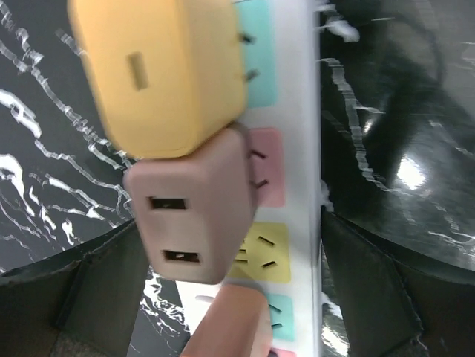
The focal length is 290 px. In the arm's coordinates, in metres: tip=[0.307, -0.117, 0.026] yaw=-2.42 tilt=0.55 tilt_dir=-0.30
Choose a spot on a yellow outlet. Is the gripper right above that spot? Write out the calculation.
Yellow outlet: pixel (263, 259)
Spot straight below the gripper: (245, 205)
Gap right in the image ≈ 0.018 m
Gap up in the image ≈ -0.008 m
Image right, in the arm's axes = (cos(yaw), sin(yaw)) = (cos(-2.42), sin(-2.42)) = (-0.751, -0.661)
Image up, in the arm's axes = (-sin(yaw), cos(yaw)) = (0.661, -0.751)
Move = gap right × image right + gap up × image up = 0.018 × (-0.751, -0.661) + (-0.008) × (0.661, -0.751) = (-0.019, -0.006) m
Target = tip + move = (0.307, -0.117) + (-0.019, -0.006) = (0.288, -0.123) m
Distance to move = √((-0.019)² + (-0.006)²) = 0.01992 m
Lined up (within 0.02 m)? 0.01992 < 0.02, so yes
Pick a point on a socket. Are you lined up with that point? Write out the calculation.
Socket: pixel (266, 154)
Spot straight below the gripper: (245, 205)
Gap right in the image ≈ 0.019 m
Gap up in the image ≈ 0.042 m
Image right, in the arm's axes = (cos(yaw), sin(yaw)) = (cos(-2.42), sin(-2.42)) = (-0.751, -0.661)
Image up, in the arm's axes = (-sin(yaw), cos(yaw)) = (0.661, -0.751)
Move = gap right × image right + gap up × image up = 0.019 × (-0.751, -0.661) + 0.042 × (0.661, -0.751) = (0.013, -0.044) m
Target = tip + move = (0.307, -0.117) + (0.013, -0.044) = (0.320, -0.161) m
Distance to move = √(0.013² + (-0.044)²) = 0.046 m
Lined up (within 0.02 m)? 0.046 ≥ 0.02, so no
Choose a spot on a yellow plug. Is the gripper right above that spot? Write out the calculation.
Yellow plug: pixel (164, 65)
Spot straight below the gripper: (245, 205)
Gap right in the image ≈ 0.001 m
Gap up in the image ≈ 0.075 m
Image right, in the arm's axes = (cos(yaw), sin(yaw)) = (cos(-2.42), sin(-2.42)) = (-0.751, -0.661)
Image up, in the arm's axes = (-sin(yaw), cos(yaw)) = (0.661, -0.751)
Move = gap right × image right + gap up × image up = 0.001 × (-0.751, -0.661) + 0.075 × (0.661, -0.751) = (0.049, -0.057) m
Target = tip + move = (0.307, -0.117) + (0.049, -0.057) = (0.356, -0.174) m
Distance to move = √(0.049² + (-0.057)²) = 0.075 m
Lined up (within 0.02 m)? 0.075 ≥ 0.02, so no
